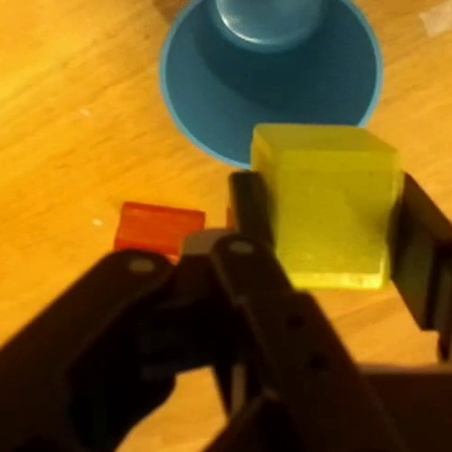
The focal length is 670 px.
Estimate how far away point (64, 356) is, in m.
0.095
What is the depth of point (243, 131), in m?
0.267
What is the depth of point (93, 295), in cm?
10.9
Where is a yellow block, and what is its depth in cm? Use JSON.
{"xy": [328, 167], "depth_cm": 14.8}
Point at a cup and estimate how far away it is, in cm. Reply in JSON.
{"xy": [270, 56], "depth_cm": 30.9}
